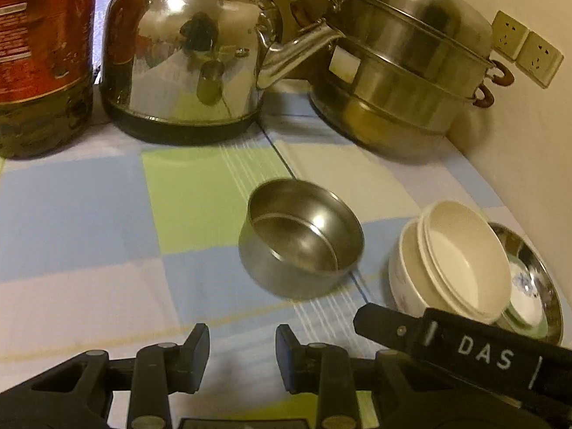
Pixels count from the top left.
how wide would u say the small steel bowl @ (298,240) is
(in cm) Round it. 11
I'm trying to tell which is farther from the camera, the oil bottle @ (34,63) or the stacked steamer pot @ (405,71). stacked steamer pot
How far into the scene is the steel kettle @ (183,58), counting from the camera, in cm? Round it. 30
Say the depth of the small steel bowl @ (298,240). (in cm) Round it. 33
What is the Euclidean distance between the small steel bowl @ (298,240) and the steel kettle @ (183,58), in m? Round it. 0.23
